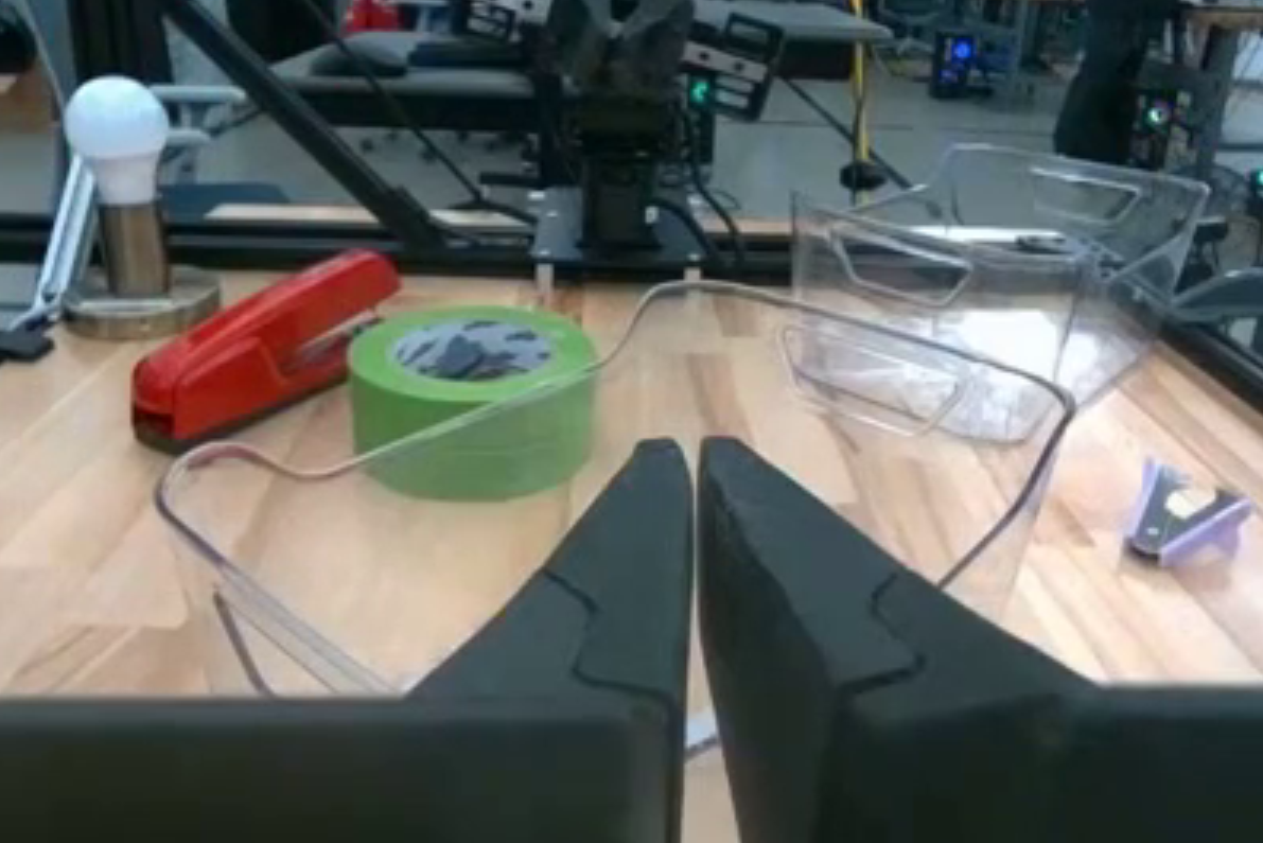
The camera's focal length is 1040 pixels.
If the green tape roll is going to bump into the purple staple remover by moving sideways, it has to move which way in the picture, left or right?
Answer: right
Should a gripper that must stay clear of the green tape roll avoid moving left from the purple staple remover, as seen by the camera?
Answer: yes
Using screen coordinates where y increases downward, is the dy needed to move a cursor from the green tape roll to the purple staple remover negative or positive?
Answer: positive
